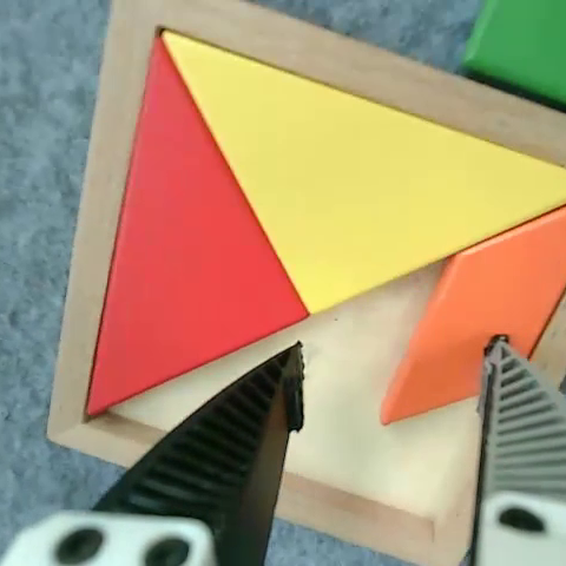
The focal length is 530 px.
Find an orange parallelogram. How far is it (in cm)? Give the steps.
Pixel: (499, 296)
Opposite edges: (441, 275), (542, 330)
Span in pixels = sqrt((542 - 441)^2 + (330 - 275)^2) = 115 px
Physical span: about 2.7 cm
Depth = focal length * physical span / span in pixels = 530 * 2.7 / 115 = 12.4 cm
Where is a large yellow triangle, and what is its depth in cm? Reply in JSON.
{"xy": [357, 190], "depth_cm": 11.5}
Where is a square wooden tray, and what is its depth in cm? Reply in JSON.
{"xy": [428, 96], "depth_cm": 10.9}
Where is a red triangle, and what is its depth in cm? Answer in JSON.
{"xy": [193, 261], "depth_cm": 12.5}
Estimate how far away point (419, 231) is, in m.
0.117
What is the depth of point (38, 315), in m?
0.146
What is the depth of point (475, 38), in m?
0.105
